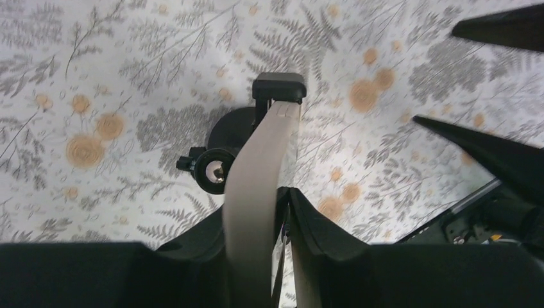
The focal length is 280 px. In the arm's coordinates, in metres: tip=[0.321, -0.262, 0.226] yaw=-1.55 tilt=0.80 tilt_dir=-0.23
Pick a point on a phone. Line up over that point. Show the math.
Phone: at (260, 174)
Going straight down, the gripper lands at: (230, 153)
Offset right in the image ~ -0.019 m (measured parallel to the ground, though from here the point appears right of the landing spot)
Offset up in the image ~ 0.021 m (measured parallel to the ground, though from here the point appears below the landing spot)
Image right, in the arm's axes = (cos(yaw), sin(yaw)) = (cos(-1.55), sin(-1.55)) = (0.021, -1.000)
Image up, in the arm's axes = (-sin(yaw), cos(yaw)) = (1.000, 0.021)
Move = offset right * image right + offset up * image up = -0.019 * (0.021, -1.000) + 0.021 * (1.000, 0.021) = (0.021, 0.019) m
Goal = tip + move = (0.321, -0.262) + (0.021, 0.019) = (0.342, -0.243) m
Length of the move = sqrt(0.021**2 + 0.019**2) = 0.028 m
Lined up already (within 0.02 m)? 0.028 >= 0.02, so no
